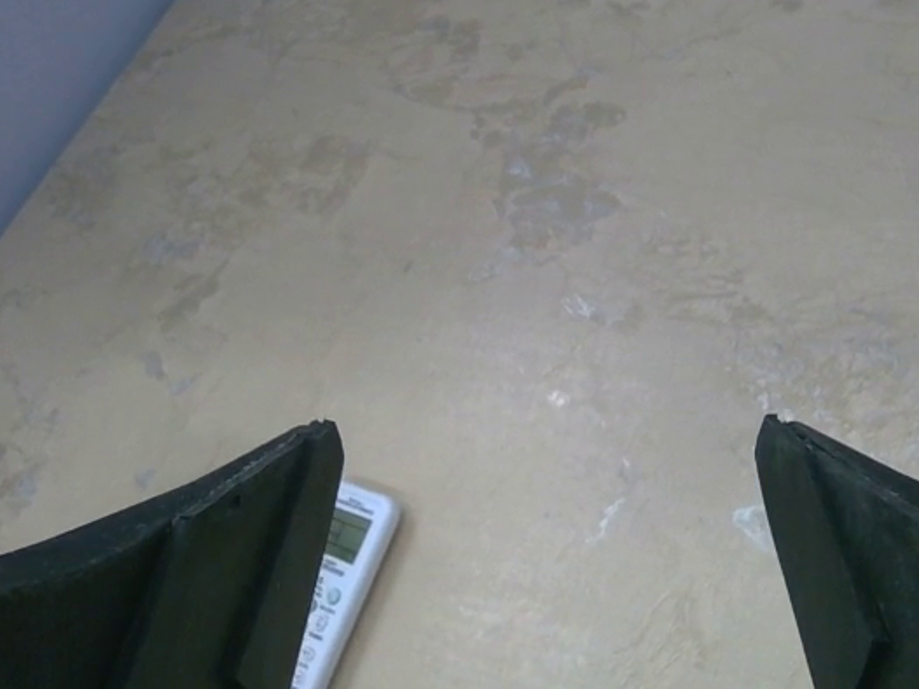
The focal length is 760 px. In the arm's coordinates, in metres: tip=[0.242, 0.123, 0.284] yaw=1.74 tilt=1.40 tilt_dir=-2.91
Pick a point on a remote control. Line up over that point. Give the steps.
Remote control: pixel (367, 513)
Where the gripper would land: (734, 626)
Gap right in the image ≈ -0.197 m
Gap up in the image ≈ 0.066 m
Image right, in the arm's axes = (cos(yaw), sin(yaw)) = (cos(1.74), sin(1.74)) = (-0.168, 0.986)
Image up, in the arm's axes = (-sin(yaw), cos(yaw)) = (-0.986, -0.168)
Move = gap right × image right + gap up × image up = -0.197 × (-0.168, 0.986) + 0.066 × (-0.986, -0.168) = (-0.032, -0.205) m
Target = tip + move = (0.242, 0.123) + (-0.032, -0.205) = (0.210, -0.082) m
Length of the move = √((-0.032)² + (-0.205)²) = 0.207 m
Lined up before moving (within 0.02 m)? 0.207 ≥ 0.02, so no
